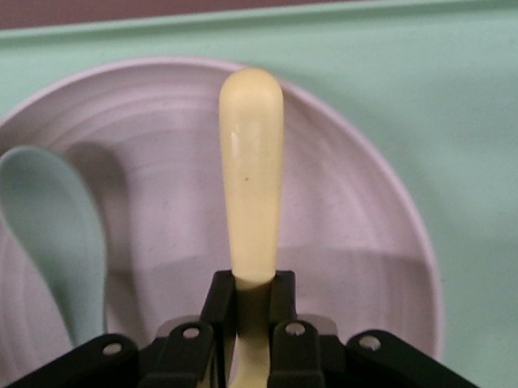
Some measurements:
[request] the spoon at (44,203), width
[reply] About 31 millimeters across.
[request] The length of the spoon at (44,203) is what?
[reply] My estimate is 70 millimeters.
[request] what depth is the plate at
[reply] The depth is 181 millimeters.
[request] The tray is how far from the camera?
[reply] Close to 180 millimeters.
